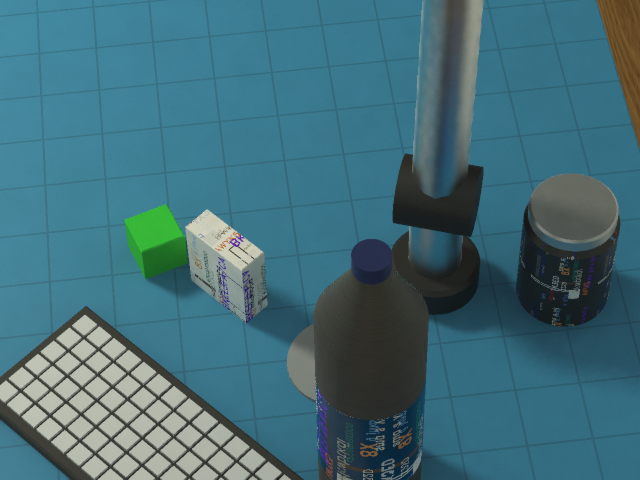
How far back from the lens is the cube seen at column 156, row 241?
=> 5.8 ft.
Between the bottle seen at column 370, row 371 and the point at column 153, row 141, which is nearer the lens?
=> The bottle seen at column 370, row 371.
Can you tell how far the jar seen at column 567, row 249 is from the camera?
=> 5.4 ft.
